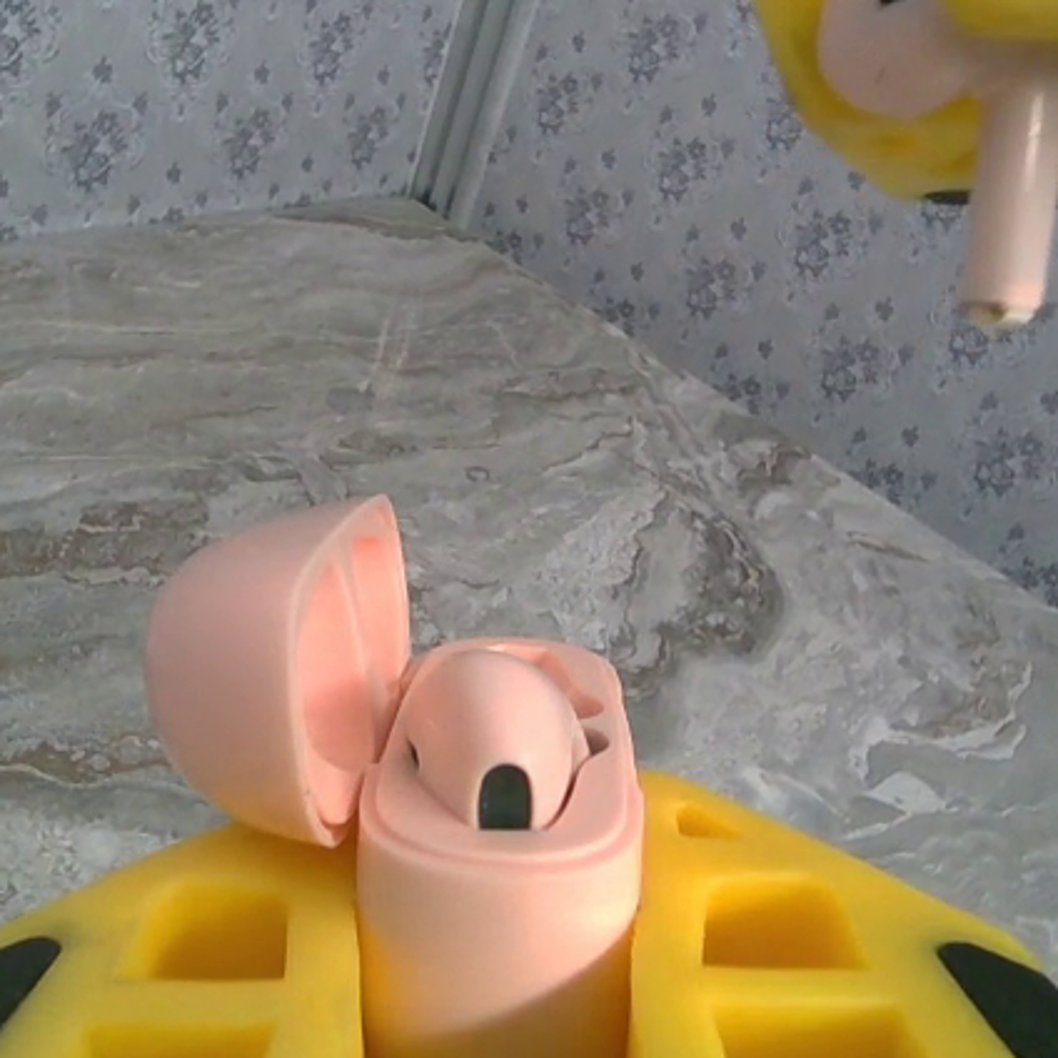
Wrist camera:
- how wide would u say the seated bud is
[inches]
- 0.5 in.
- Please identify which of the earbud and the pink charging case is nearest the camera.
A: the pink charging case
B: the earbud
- A
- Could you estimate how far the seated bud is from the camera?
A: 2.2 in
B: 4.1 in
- A
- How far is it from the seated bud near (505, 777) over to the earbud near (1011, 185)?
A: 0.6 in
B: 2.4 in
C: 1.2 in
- B
